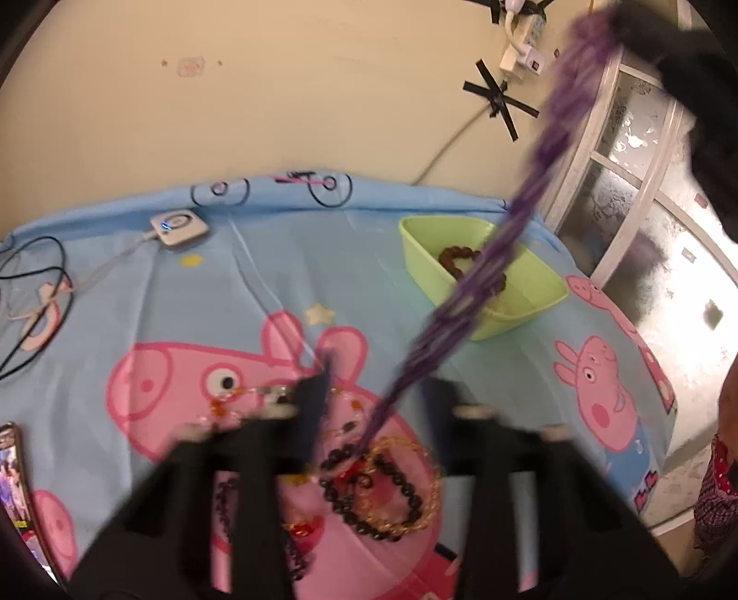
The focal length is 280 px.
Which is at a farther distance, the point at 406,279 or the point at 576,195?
the point at 576,195

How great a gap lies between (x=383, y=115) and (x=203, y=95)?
0.264 meters

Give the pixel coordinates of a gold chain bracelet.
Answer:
(433,498)

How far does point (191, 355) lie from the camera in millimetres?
185

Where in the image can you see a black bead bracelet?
[392,503]

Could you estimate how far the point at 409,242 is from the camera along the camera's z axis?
0.939 ft

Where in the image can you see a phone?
(12, 471)

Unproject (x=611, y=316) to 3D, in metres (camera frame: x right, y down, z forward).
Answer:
(0.425, 0.043, 0.372)

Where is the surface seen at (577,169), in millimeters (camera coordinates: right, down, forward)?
(520, -313, 536)

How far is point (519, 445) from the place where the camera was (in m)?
0.066

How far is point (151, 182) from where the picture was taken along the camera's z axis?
28.4 cm

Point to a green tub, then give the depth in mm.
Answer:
(508, 323), 233 mm

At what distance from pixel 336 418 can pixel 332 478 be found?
0.148 feet

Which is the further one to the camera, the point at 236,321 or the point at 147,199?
the point at 147,199

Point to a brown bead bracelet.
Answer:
(453, 254)

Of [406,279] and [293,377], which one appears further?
[406,279]

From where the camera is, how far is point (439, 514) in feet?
0.457

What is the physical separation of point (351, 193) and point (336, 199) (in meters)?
0.025

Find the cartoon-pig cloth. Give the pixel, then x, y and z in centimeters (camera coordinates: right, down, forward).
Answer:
(323, 259), at (-5.5, -3.7, 31.3)

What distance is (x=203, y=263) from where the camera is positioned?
0.264m

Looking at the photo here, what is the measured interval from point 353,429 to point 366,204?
0.336m

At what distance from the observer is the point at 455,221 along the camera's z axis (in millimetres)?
361

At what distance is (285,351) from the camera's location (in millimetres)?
214
